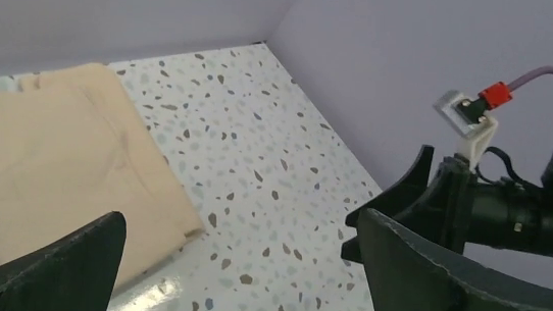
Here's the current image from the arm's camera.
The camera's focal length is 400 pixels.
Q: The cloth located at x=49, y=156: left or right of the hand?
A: left
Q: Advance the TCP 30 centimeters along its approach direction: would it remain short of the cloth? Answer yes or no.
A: No
